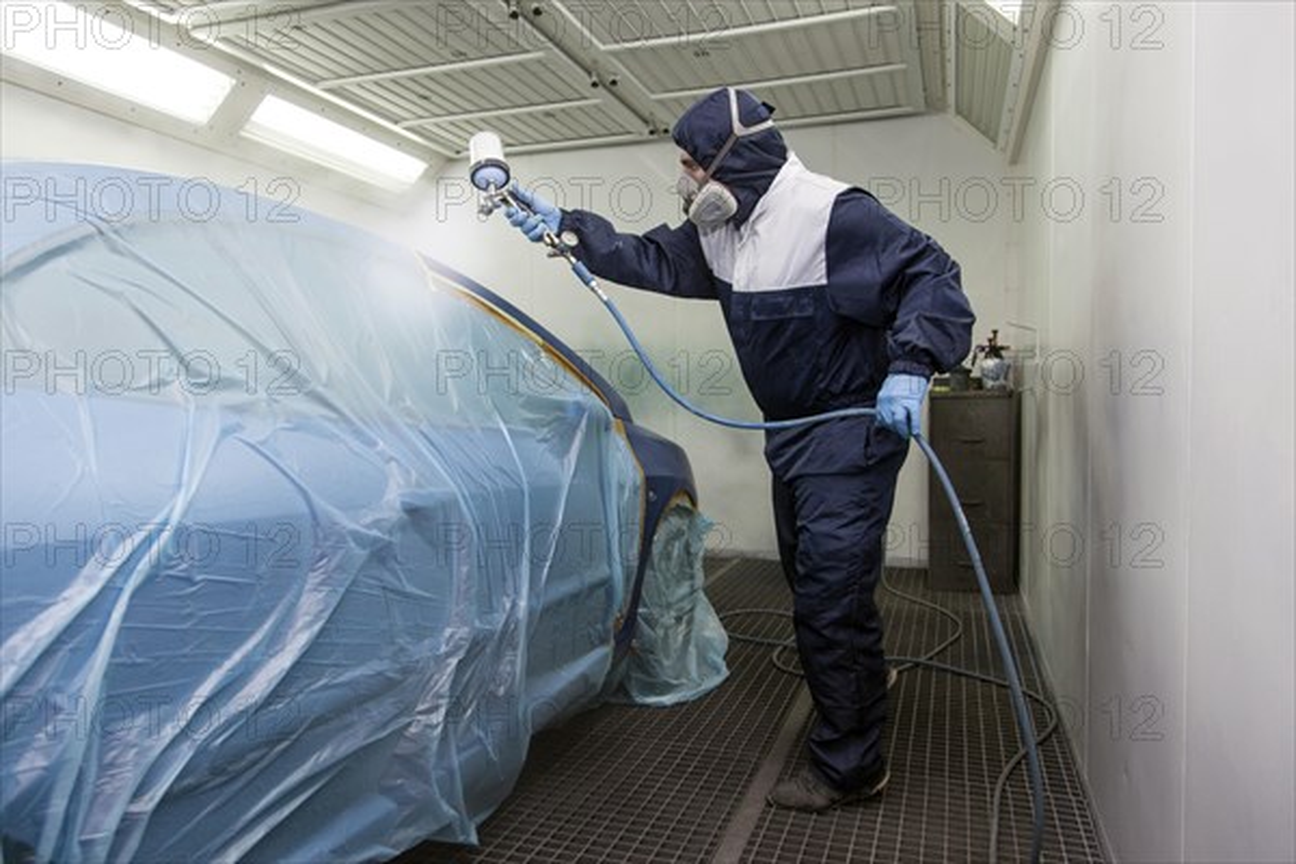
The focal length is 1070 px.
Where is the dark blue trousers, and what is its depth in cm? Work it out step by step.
Position in the image: (839, 605)
Edge pixels: (843, 787), (878, 433)
Span in the image = sqrt((878 - 843)**2 + (787 - 433)**2) = 356 px
Actual span ~ 83.7 cm
Distance = focal length * actual span / span in the image = 1070 * 83.7 / 356 = 251.6 cm
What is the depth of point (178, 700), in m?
1.621
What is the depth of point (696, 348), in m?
5.352
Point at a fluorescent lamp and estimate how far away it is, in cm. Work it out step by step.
Position in the image: (331, 143)
Edge pixels: (253, 115), (417, 176)
Span in the image = sqrt((417 - 253)**2 + (176 - 115)**2) = 175 px
Actual span ~ 77.8 cm
Distance = focal length * actual span / span in the image = 1070 * 77.8 / 175 = 475.7 cm
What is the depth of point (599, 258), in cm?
281.3
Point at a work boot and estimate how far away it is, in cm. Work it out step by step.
Position in the image: (821, 791)
Edge pixels: (767, 798), (884, 785)
Span in the image = sqrt((884 - 767)**2 + (798 - 785)**2) = 118 px
Actual span ~ 27.6 cm
Distance = focal length * actual span / span in the image = 1070 * 27.6 / 118 = 250.3 cm
